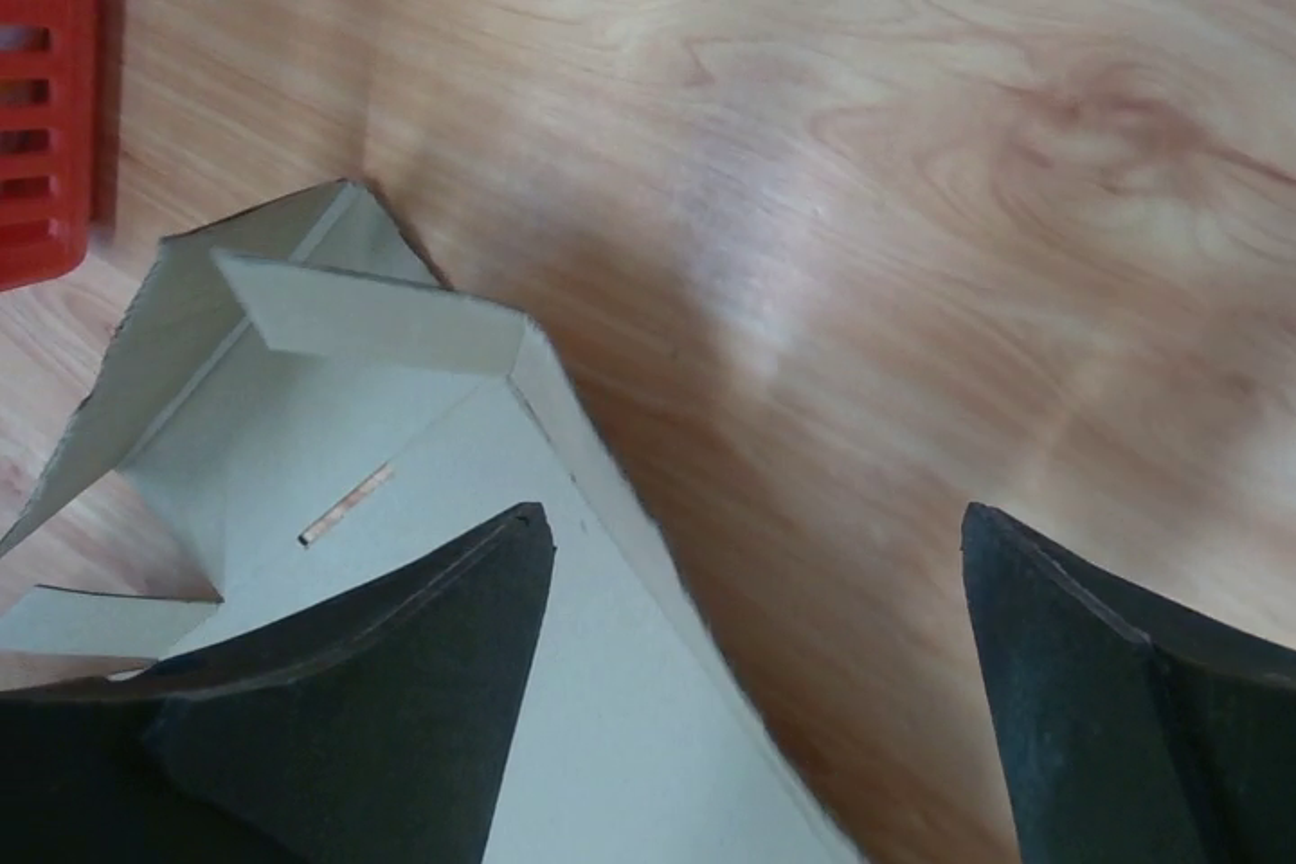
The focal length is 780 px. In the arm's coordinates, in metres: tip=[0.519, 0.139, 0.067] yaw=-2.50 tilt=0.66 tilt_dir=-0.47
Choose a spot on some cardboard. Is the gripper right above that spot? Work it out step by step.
Cardboard: pixel (332, 409)
Going straight down, the gripper lands at: (795, 445)
Gap right in the picture ≈ -0.154 m
Gap up in the picture ≈ -0.004 m
Picture right, in the arm's axes = (cos(yaw), sin(yaw)) = (cos(-2.50), sin(-2.50)) = (-0.801, -0.598)
Picture up, in the arm's axes = (-sin(yaw), cos(yaw)) = (0.598, -0.801)
Move = gap right × picture right + gap up × picture up = -0.154 × (-0.801, -0.598) + (-0.004) × (0.598, -0.801) = (0.121, 0.095) m
Target = tip + move = (0.519, 0.139) + (0.121, 0.095) = (0.640, 0.234) m
Length of the move = √(0.121² + 0.095²) = 0.154 m
Lined up (within 0.02 m)? 0.154 ≥ 0.02, so no
